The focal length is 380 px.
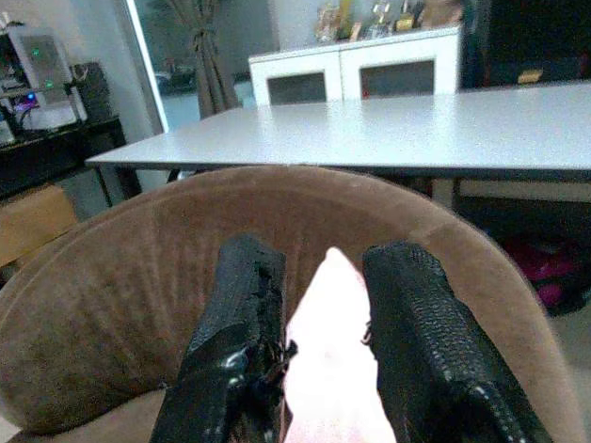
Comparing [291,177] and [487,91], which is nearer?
[291,177]

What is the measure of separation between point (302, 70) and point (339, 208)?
2.950 feet

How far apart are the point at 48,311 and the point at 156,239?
0.202 meters

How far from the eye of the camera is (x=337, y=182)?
0.570 m

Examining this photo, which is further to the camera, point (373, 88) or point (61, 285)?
point (373, 88)

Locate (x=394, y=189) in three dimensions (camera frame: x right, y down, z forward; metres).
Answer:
(0.140, -0.045, 0.539)

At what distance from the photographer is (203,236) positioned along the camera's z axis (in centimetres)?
63.7

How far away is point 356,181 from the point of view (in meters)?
0.564

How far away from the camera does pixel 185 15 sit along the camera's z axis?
1671 mm

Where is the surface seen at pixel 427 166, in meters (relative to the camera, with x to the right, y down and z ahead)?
(0.205, -0.084, 0.594)

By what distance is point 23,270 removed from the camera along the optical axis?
0.665 m

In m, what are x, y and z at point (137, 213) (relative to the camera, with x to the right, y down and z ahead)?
(-0.281, -0.013, 0.686)

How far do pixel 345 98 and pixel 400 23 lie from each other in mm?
346

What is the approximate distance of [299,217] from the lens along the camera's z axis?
0.562 m

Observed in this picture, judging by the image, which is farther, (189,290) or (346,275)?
(189,290)

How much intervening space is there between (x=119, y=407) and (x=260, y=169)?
1.598ft

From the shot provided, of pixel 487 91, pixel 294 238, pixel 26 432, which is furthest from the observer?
pixel 487 91

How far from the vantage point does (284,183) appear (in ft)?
1.979

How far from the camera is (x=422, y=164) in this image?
60.1cm

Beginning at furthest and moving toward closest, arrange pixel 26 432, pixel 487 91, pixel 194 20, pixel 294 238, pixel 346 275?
pixel 194 20 → pixel 487 91 → pixel 26 432 → pixel 294 238 → pixel 346 275

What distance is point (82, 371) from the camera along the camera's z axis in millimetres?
641

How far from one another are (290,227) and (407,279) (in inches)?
19.32

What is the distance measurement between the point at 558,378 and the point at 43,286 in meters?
0.699
